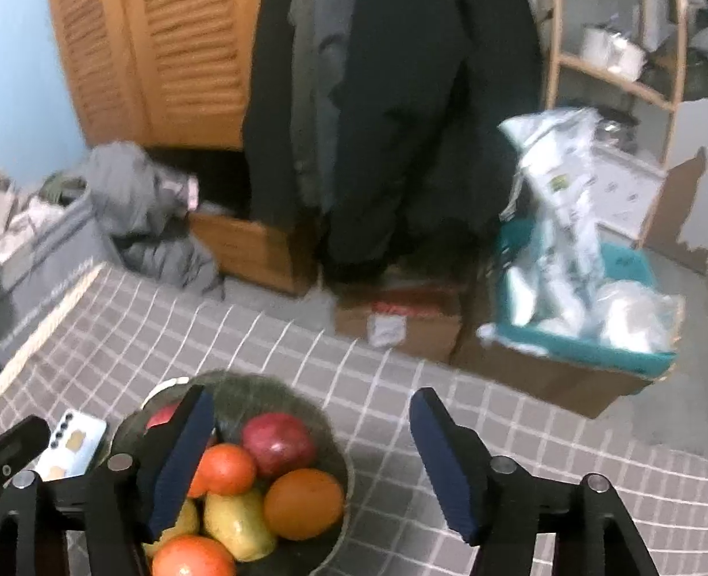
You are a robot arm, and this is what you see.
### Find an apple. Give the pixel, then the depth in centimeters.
278,444, 26.2 cm

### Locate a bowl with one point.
326,559

